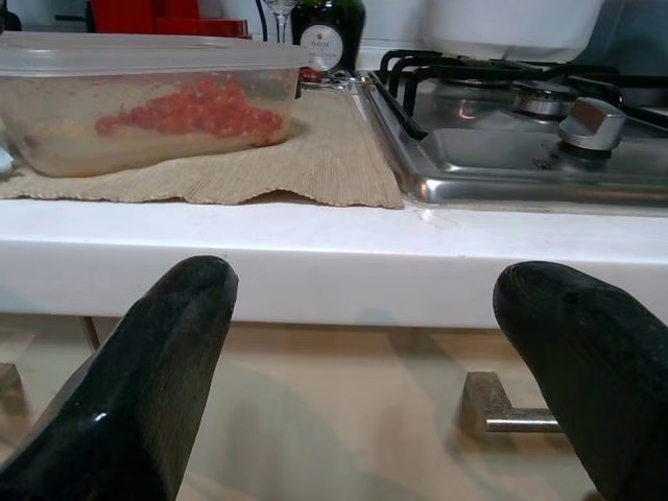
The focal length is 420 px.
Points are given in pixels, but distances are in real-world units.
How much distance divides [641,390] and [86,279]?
0.583ft

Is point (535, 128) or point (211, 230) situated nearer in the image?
point (211, 230)

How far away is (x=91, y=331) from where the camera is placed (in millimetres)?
200

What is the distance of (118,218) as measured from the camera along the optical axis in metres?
0.177

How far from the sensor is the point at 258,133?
263mm

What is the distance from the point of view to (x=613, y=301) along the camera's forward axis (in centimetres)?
7.2

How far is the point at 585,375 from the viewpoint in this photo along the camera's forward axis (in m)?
0.072

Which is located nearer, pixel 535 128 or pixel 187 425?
pixel 187 425

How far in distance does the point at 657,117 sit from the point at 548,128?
0.406 feet

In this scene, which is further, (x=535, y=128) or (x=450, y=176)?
(x=535, y=128)

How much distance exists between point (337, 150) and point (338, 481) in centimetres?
20.3

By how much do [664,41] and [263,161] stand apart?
1.747 ft

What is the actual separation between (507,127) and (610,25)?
331 millimetres

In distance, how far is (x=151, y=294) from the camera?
77 millimetres

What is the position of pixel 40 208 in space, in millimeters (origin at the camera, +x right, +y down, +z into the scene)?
(-125, -16, 182)

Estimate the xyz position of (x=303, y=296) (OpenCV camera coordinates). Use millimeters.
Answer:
(-11, 20, 171)

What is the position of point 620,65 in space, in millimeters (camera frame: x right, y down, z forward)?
(358, -224, 520)

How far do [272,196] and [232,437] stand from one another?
0.452 feet

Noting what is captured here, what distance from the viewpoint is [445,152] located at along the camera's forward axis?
226 mm

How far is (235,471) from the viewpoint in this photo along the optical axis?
25.1 centimetres

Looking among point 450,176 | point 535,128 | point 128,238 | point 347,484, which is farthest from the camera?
point 535,128

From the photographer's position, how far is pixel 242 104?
243 mm

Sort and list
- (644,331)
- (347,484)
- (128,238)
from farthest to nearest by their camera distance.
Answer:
(347,484) > (128,238) > (644,331)
